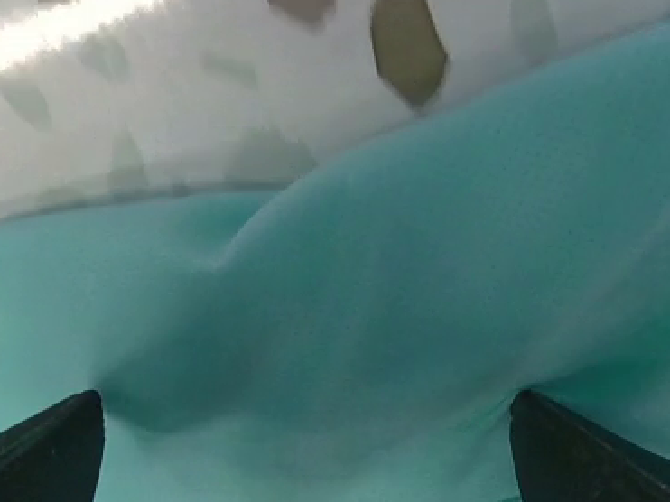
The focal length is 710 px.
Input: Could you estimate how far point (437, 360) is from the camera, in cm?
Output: Around 14.3 cm
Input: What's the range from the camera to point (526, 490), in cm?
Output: Around 13.7 cm
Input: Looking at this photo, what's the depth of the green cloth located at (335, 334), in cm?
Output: Around 14.3 cm
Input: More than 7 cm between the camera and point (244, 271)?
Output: Yep
